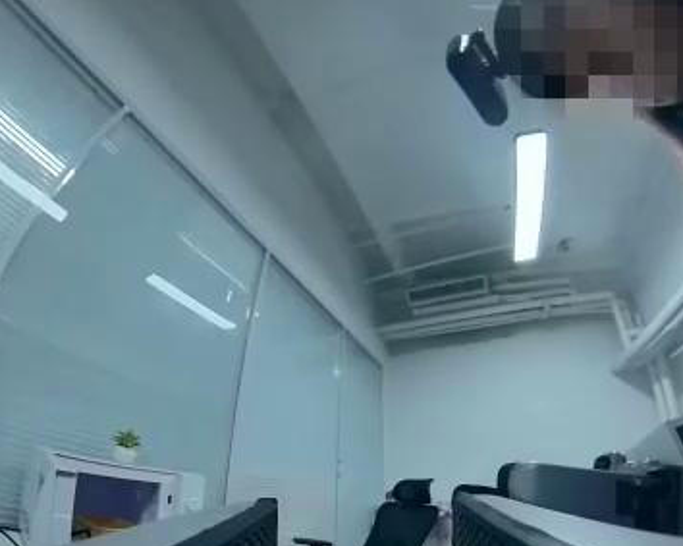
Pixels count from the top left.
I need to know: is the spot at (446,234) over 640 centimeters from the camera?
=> no
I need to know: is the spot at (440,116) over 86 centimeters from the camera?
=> yes
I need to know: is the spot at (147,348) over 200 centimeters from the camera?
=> no
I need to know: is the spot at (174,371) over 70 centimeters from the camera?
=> yes
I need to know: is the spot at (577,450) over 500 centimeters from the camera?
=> no
